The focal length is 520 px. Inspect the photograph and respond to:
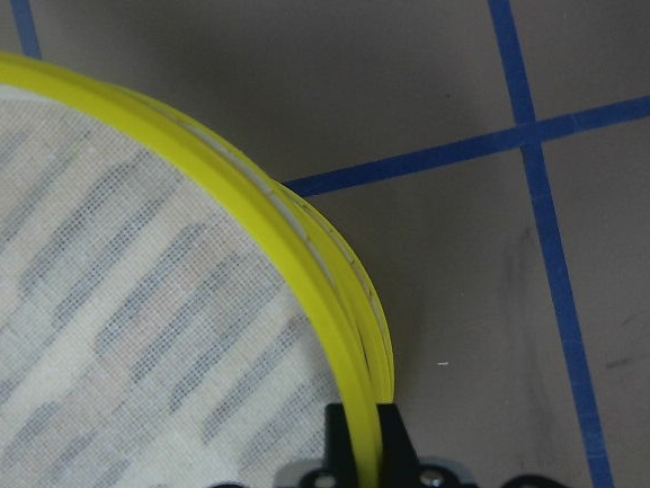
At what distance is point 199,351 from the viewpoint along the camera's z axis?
0.610 ft

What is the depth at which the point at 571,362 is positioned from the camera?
10.06 inches

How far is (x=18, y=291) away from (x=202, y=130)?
102 mm

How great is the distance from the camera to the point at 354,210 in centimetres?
26.4

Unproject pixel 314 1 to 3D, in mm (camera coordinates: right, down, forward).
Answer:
(-5, -123, 263)

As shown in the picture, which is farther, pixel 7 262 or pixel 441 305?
pixel 441 305

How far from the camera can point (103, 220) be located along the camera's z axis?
17.9 cm

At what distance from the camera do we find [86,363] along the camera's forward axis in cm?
19.3

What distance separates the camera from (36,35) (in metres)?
0.28

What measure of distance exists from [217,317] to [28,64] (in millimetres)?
95

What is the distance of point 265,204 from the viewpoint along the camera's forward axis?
128 mm

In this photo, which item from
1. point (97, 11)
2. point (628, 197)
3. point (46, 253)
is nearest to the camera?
point (46, 253)

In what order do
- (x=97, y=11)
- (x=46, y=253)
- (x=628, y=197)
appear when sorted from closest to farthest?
(x=46, y=253) → (x=628, y=197) → (x=97, y=11)

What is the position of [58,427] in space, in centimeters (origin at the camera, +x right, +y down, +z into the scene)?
(-10.0, 6.9, 19.6)

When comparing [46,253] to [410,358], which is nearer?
[46,253]

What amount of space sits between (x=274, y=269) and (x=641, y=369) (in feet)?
0.65

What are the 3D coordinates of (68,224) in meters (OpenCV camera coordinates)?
(-0.089, -0.007, 0.181)

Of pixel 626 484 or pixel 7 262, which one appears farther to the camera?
pixel 626 484

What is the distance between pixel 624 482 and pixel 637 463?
0.01m

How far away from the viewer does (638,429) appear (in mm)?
253

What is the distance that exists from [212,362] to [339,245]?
0.09m

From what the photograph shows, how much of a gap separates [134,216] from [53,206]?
2.9 cm

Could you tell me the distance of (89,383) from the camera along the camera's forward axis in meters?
0.19
